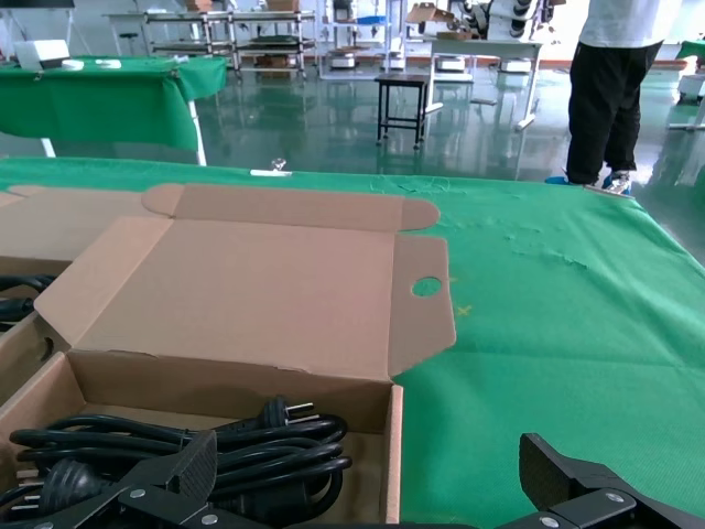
What depth would a depth sensor at the camera report for the person? 181 centimeters or so.
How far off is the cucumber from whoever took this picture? I can't answer that: there isn't a cucumber in the photo.
